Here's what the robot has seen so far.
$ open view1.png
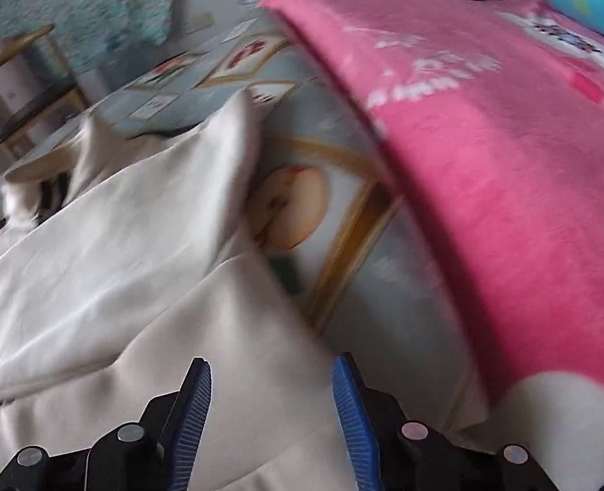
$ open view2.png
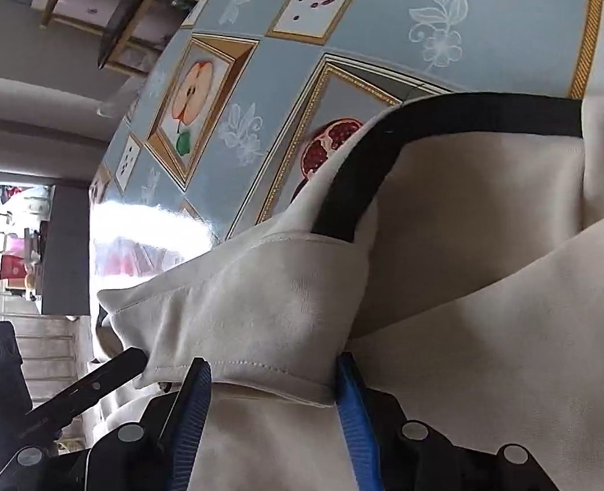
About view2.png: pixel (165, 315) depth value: 19 centimetres.
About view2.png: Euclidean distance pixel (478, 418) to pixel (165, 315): 17 centimetres.
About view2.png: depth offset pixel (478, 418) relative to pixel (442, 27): -5 centimetres.
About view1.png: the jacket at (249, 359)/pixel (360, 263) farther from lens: Pixel (360, 263).
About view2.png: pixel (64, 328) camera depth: 205 centimetres.
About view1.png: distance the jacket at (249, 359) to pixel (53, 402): 14 centimetres.
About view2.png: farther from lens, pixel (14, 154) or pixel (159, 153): Pixel (14, 154).
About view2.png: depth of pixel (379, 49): 17 centimetres.
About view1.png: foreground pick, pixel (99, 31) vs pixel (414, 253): Pixel (414, 253).
